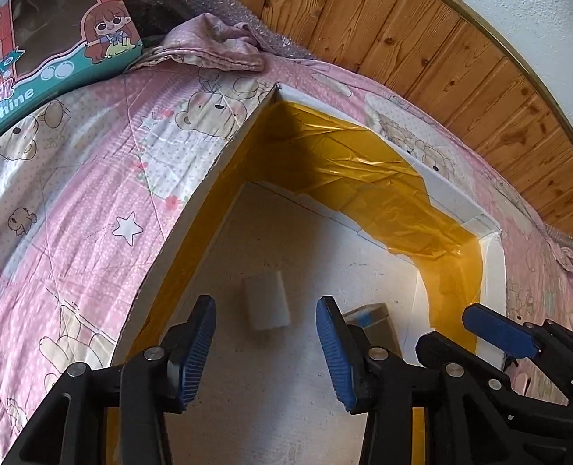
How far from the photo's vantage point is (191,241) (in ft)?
0.504

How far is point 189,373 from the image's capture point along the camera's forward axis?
0.237 ft

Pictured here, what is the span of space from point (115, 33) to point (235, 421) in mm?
415

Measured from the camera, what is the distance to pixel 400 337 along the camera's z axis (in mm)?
248

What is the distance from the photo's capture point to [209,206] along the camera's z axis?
157 mm

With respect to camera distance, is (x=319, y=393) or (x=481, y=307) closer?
(x=481, y=307)

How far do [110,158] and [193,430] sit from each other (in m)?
0.273

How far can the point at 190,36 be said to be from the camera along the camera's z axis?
25.1cm

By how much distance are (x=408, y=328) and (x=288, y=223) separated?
6.74 inches

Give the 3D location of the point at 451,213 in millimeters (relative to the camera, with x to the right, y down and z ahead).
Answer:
(141, -16, 197)

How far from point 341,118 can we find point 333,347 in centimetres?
14.0

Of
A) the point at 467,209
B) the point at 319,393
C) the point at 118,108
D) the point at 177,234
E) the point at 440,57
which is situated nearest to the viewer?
the point at 177,234

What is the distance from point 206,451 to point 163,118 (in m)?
0.340

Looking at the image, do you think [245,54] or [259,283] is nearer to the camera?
[259,283]

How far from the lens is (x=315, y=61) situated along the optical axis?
379mm

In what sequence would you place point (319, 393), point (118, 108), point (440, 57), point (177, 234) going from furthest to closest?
point (440, 57) > point (118, 108) > point (319, 393) > point (177, 234)

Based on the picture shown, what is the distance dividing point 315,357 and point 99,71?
372mm

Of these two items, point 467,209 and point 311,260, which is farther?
point 311,260

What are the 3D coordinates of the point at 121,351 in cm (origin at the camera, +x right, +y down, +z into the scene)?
(-7.3, 5.4, 9.6)

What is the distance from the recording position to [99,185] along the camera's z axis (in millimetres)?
217

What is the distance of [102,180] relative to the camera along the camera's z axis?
22.0cm

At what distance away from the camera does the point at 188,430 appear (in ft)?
0.534

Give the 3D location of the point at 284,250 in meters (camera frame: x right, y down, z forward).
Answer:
(-0.002, 0.016, 0.247)
